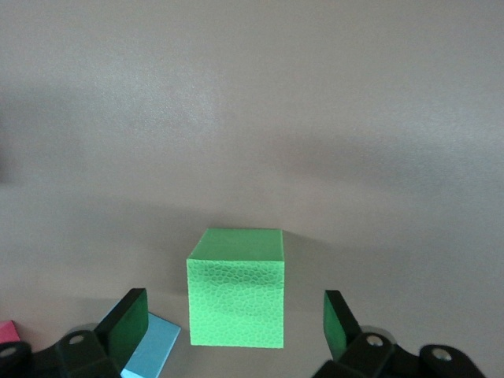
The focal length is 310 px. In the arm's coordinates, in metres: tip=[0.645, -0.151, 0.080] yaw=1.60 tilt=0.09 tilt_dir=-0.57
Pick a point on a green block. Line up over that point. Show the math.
Green block: pixel (235, 265)
Where the gripper would land: (239, 286)
Gap right in the image ≈ -0.002 m
Gap up in the image ≈ 0.014 m
Image right, in the arm's axes = (cos(yaw), sin(yaw)) = (cos(1.60), sin(1.60)) = (-0.029, 1.000)
Image up, in the arm's axes = (-sin(yaw), cos(yaw)) = (-1.000, -0.029)
Move = gap right * image right + gap up * image up = -0.002 * (-0.029, 1.000) + 0.014 * (-1.000, -0.029) = (-0.014, -0.002) m
Goal = tip + move = (0.645, -0.151) + (-0.014, -0.002) = (0.631, -0.153) m
Distance to move = sqrt((-0.014)^2 + (-0.002)^2) = 0.014 m
Lined up before moving (within 0.02 m)? 0.014 < 0.02, so yes
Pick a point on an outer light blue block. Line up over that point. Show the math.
Outer light blue block: pixel (146, 364)
Where the gripper would land: (239, 286)
Gap right in the image ≈ -0.071 m
Gap up in the image ≈ -0.069 m
Image right, in the arm's axes = (cos(yaw), sin(yaw)) = (cos(1.60), sin(1.60)) = (-0.029, 1.000)
Image up, in the arm's axes = (-sin(yaw), cos(yaw)) = (-1.000, -0.029)
Move = gap right * image right + gap up * image up = -0.071 * (-0.029, 1.000) + (-0.069) * (-1.000, -0.029) = (0.071, -0.069) m
Goal = tip + move = (0.645, -0.151) + (0.071, -0.069) = (0.716, -0.220) m
Distance to move = sqrt(0.071^2 + (-0.069)^2) = 0.099 m
Lined up before moving (within 0.02 m)? 0.099 >= 0.02, so no
